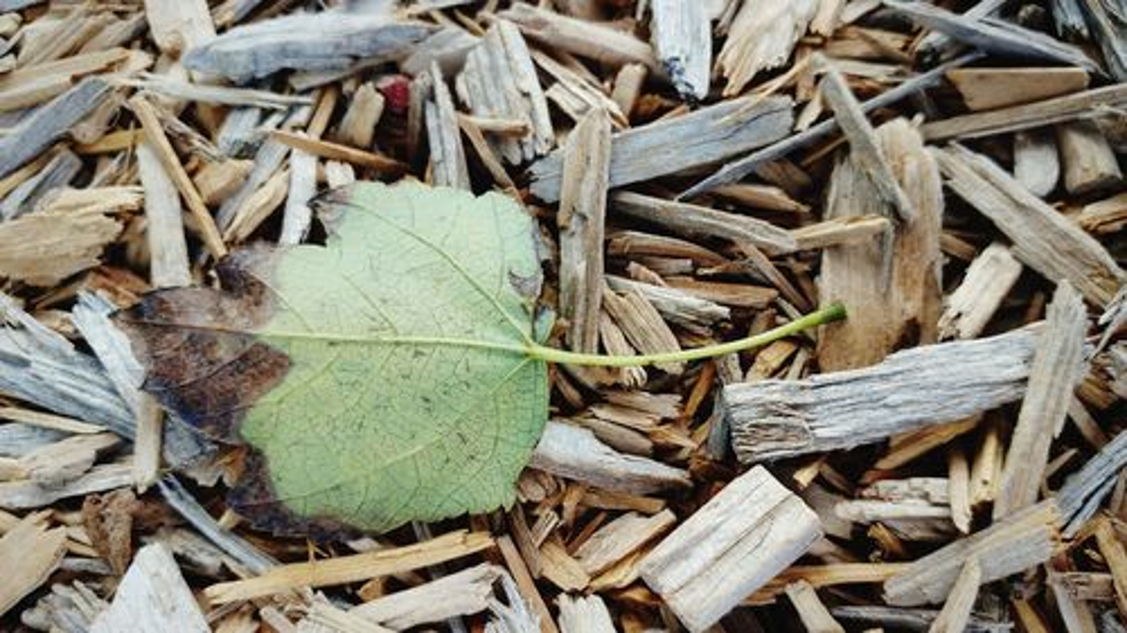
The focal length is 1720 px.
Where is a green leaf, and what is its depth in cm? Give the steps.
Position in the image: (375, 359)
Edge pixels: (145, 386), (835, 311)
Size in pixels = sqrt((835 - 145)^2 + (386 - 311)^2) = 694 px
Physical size: about 11.5 cm
Depth = focal length * physical size / size in pixels = 1720 * 11.5 / 694 = 28.5 cm
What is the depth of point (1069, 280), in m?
0.297
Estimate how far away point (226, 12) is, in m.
0.325
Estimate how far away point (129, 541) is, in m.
0.292
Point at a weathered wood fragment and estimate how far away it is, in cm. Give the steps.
Position in the image: (877, 397)
Edge pixels: (731, 431), (1031, 361)
Size in pixels = sqrt((1031 - 731)^2 + (431 - 361)^2) = 308 px
Physical size: about 5.1 cm
Depth = focal length * physical size / size in pixels = 1720 * 5.1 / 308 = 28.5 cm
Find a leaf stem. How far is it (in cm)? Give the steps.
Position in the image: (690, 352)
Edge pixels: (528, 354), (844, 316)
Size in pixels = sqrt((844 - 528)^2 + (354 - 316)^2) = 318 px
Physical size: about 5.5 cm
Depth = focal length * physical size / size in pixels = 1720 * 5.5 / 318 = 29.7 cm
